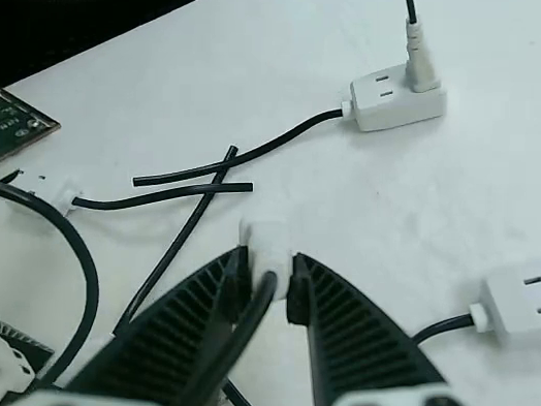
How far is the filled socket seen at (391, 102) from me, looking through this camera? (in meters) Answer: 0.251 m.
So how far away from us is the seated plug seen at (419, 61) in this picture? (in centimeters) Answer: 23.3 cm.
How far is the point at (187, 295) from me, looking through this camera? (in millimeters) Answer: 109 mm.
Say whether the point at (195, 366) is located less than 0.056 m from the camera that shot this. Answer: No.
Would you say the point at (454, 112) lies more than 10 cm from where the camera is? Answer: Yes.
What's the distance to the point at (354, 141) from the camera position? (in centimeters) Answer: 26.7 cm.
